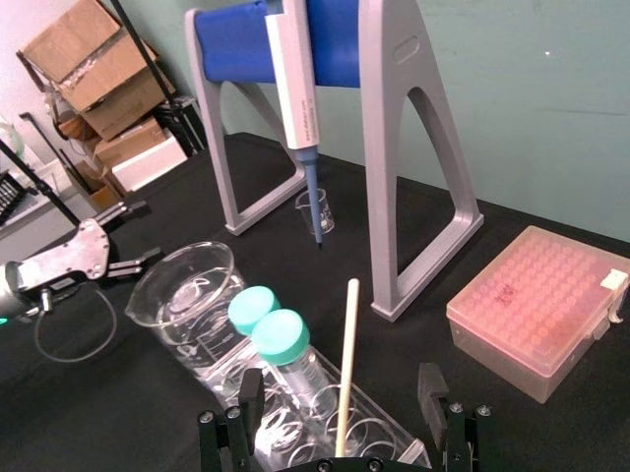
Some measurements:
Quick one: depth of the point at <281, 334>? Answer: About 239 mm.
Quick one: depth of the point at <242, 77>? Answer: About 403 mm.
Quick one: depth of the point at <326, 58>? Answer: About 300 mm.
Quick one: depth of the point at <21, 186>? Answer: About 1229 mm.
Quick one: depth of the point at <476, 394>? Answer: About 297 mm.
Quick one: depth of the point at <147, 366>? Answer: About 421 mm.
